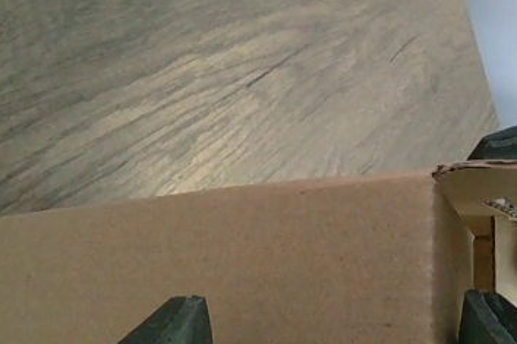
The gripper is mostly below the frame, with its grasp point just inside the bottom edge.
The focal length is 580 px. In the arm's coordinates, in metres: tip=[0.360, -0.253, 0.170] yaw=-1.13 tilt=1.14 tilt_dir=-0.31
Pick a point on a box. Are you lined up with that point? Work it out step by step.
Box: pixel (334, 281)
Spot straight below the gripper: (336, 328)
Error right in the image ≈ -0.002 m
Error up in the image ≈ 0.008 m
Image right, in the arm's axes = (cos(yaw), sin(yaw)) = (cos(-1.13), sin(-1.13)) = (0.427, -0.904)
Image up, in the arm's axes = (-sin(yaw), cos(yaw)) = (0.904, 0.427)
Move = error right × image right + error up × image up = -0.002 × (0.427, -0.904) + 0.008 × (0.904, 0.427) = (0.006, 0.005) m
Goal = tip + move = (0.360, -0.253) + (0.006, 0.005) = (0.366, -0.248) m
Length of the move = √(0.006² + 0.005²) = 0.008 m
Lined up (within 0.02 m)? 0.008 < 0.02, so yes
